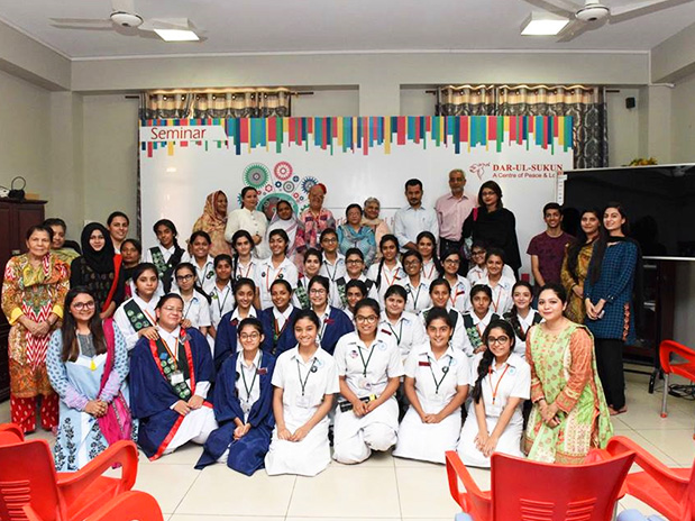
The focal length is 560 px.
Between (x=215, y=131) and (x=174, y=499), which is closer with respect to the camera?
(x=174, y=499)

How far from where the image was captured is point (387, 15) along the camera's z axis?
17.1ft

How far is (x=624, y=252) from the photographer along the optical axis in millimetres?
4275

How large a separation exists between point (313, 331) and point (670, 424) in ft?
9.12

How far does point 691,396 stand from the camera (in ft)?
15.8

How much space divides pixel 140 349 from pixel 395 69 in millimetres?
4197

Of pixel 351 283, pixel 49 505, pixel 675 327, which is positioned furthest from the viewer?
pixel 675 327

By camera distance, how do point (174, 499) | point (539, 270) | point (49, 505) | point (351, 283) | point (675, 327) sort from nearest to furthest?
point (49, 505) < point (174, 499) < point (351, 283) < point (539, 270) < point (675, 327)

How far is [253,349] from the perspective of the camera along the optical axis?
376 cm

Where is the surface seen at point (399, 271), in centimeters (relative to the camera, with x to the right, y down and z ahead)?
(45, 9, 489)

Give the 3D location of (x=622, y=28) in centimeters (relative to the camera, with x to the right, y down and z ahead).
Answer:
(274, -231, 562)

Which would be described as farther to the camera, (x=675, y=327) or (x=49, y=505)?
(x=675, y=327)

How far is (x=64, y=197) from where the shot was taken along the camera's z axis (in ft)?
22.2

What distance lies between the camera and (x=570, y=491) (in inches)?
64.5

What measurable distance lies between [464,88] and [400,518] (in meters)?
4.96

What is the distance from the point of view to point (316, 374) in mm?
3616

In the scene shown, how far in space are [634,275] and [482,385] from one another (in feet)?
5.61

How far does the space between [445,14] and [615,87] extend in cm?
263

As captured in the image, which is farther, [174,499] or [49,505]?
[174,499]

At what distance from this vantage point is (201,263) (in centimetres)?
491

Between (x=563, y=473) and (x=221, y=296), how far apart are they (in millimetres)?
3485

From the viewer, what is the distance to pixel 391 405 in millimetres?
3780

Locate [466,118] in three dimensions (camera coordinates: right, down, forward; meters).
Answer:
(1.26, -1.50, 5.97)
